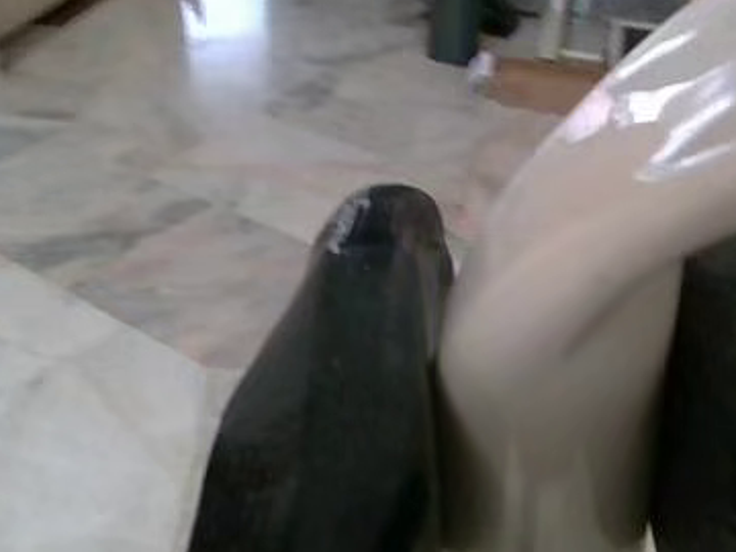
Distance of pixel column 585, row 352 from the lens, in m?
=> 0.062 m
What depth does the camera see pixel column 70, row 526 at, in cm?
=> 92.7 cm
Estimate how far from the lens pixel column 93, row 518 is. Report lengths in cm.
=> 93.3 cm
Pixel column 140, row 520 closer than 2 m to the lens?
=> yes
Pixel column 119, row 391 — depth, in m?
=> 1.076 m
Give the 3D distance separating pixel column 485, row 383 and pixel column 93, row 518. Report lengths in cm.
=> 95.6 cm
